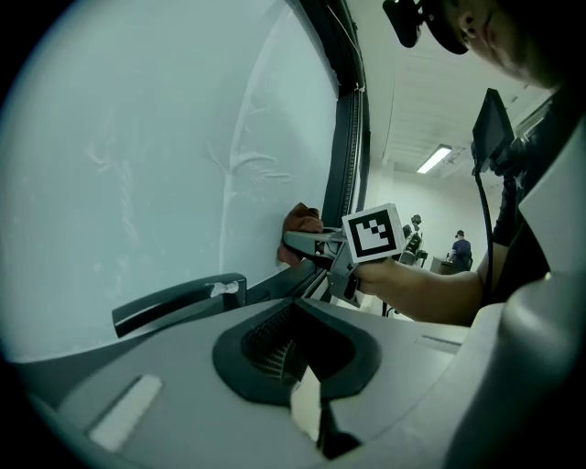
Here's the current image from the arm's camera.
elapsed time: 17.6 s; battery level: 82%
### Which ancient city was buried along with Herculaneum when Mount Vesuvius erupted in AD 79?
Pompeii was buried along with Herculaneum in that eruption.

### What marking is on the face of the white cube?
A black-and-white square fiducial pattern

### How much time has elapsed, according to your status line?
The elapsed time is 17.6 s.

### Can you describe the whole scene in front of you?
A gripper-like tool with a cube mounted on it is pressing a brownish-red cloth near the edge of a large pale, smeared panel. A person's arm reaches in from the right, and part of their face shows at the top. Behind them is a white room with a ceiling light and other people in the distance.

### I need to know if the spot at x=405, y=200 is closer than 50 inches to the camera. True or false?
false

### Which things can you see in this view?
I can see a pale smeared panel, a reddish-brown cloth, a gripper-like tool with a marked cube, a person's arm, a dark screen-like device, a ceiling light and people in the background.

